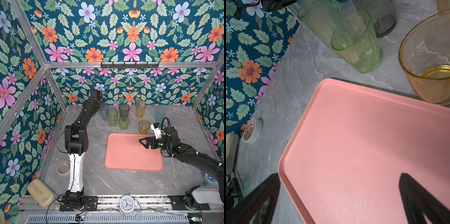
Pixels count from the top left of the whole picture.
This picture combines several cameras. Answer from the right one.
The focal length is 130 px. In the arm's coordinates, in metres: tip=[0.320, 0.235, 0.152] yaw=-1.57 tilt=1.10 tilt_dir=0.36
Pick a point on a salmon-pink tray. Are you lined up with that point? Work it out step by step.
Salmon-pink tray: pixel (364, 135)
Spot straight below the gripper: (387, 182)
Gap right in the picture ≈ -0.027 m
Gap up in the picture ≈ 0.072 m
Picture right, in the arm's axes = (cos(yaw), sin(yaw)) = (cos(-1.57), sin(-1.57)) = (0.001, -1.000)
Picture up, in the arm's axes = (-sin(yaw), cos(yaw)) = (1.000, 0.001)
Move = gap right · picture right + gap up · picture up = -0.027 · (0.001, -1.000) + 0.072 · (1.000, 0.001) = (0.072, 0.027) m
Target = tip + move = (0.320, 0.235) + (0.072, 0.027) = (0.392, 0.262) m
Length of the move = √(0.072² + 0.027²) = 0.077 m
Lined up (within 0.02 m)? 0.077 ≥ 0.02, so no
